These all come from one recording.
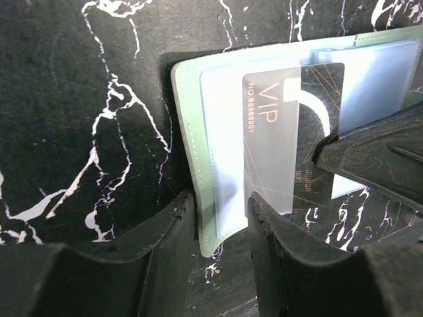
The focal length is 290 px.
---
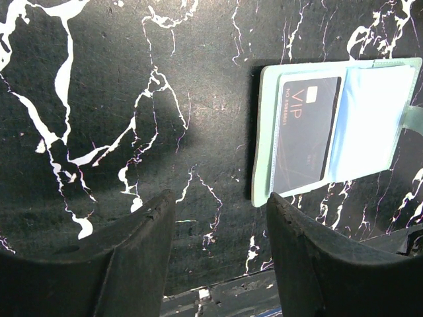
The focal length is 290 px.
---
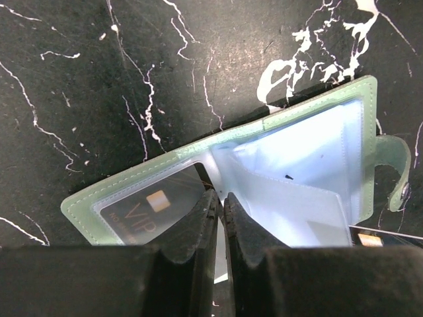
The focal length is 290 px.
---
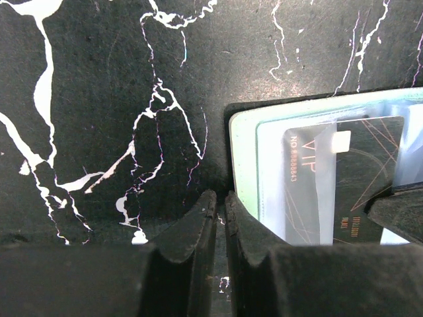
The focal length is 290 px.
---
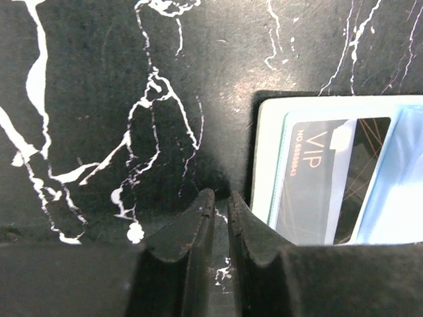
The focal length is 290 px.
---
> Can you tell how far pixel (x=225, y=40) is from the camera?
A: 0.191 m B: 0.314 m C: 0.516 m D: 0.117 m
D
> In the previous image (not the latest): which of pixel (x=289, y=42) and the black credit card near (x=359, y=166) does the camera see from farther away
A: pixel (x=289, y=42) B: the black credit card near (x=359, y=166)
B
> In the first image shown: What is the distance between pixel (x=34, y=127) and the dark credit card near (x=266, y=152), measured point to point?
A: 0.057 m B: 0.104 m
B
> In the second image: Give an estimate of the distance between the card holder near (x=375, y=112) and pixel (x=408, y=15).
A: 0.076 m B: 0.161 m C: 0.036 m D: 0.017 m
A
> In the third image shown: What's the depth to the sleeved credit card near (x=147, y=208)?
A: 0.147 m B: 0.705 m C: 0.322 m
A
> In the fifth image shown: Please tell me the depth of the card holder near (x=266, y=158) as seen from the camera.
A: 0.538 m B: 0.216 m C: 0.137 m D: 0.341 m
C
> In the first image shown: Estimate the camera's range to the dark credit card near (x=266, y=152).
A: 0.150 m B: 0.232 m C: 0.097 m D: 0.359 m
A
